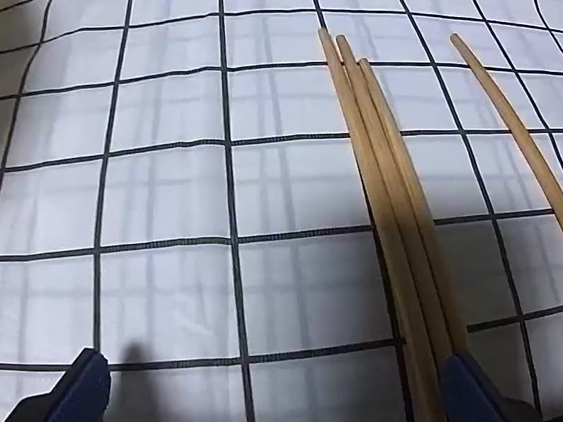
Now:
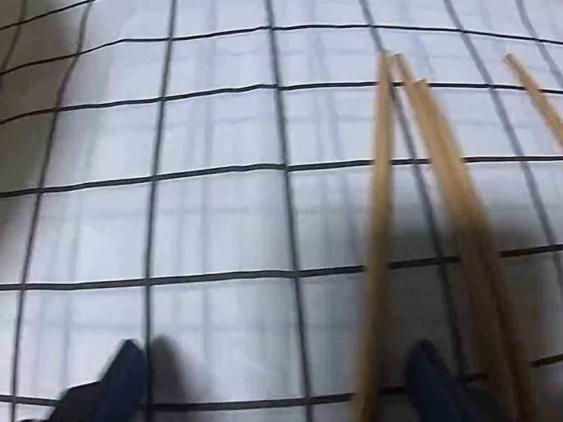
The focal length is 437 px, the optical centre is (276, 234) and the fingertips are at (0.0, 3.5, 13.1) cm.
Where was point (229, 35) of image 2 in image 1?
[181, 22]
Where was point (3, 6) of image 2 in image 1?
out of view
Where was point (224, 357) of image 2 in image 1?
[165, 318]
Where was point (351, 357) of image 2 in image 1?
[286, 317]
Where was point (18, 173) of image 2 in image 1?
out of view
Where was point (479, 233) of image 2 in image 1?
[414, 201]
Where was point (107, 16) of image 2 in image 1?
[68, 6]
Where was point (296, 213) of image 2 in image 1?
[236, 184]
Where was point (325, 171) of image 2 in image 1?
[265, 145]
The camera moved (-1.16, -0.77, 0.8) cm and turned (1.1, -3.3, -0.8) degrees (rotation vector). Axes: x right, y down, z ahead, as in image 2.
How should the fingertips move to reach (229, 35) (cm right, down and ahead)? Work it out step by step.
Match in image 1: (181, 22)
Lens distortion: too large to triangulate
Depth by eye ~ 18.3 cm
Right of the camera ~ -2.1 cm
Down from the camera ~ -9.0 cm
From the fingertips = (right, down, depth) - fingertips = (-2.1, -9.0, 18.3) - (0.0, 3.5, 13.1) = (-2.1, -12.5, 5.2) cm
Between the fingers? no
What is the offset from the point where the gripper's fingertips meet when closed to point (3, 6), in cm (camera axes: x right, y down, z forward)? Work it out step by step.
Match in image 1: out of view, so can't triangulate
Depth by eye ~ 19.8 cm
Right of the camera ~ -16.4 cm
Down from the camera ~ -13.7 cm
From the fingertips = (right, down, depth) - fingertips = (-16.4, -13.7, 19.8) - (0.0, 3.5, 13.1) = (-16.4, -17.2, 6.7) cm
Between the fingers? no
